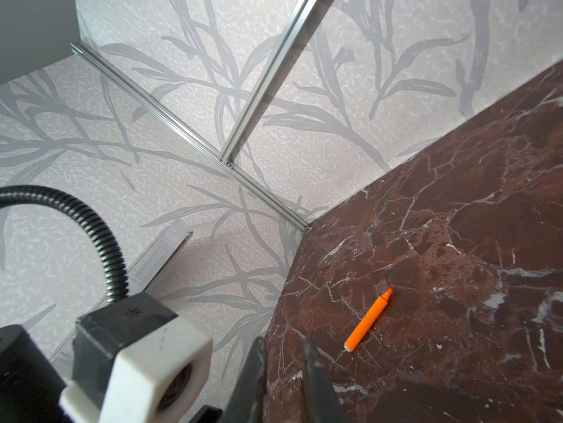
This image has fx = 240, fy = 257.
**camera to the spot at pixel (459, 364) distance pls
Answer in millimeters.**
Close to 258 mm.

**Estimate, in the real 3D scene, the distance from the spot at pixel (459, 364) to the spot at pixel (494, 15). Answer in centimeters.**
That's roughly 51.6 cm.

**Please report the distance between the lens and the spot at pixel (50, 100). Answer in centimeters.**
Somewhere near 67.2 cm.

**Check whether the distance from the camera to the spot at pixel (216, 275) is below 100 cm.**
yes

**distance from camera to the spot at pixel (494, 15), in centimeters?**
The spot at pixel (494, 15) sits about 40.7 cm away.

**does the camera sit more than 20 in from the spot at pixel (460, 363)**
no

